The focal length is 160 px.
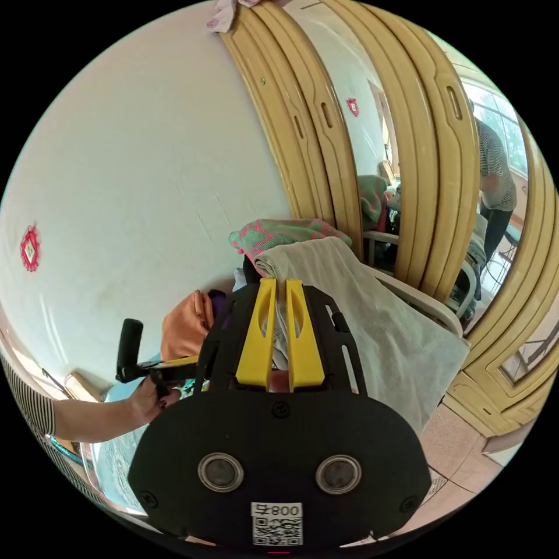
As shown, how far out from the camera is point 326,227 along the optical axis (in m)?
0.712
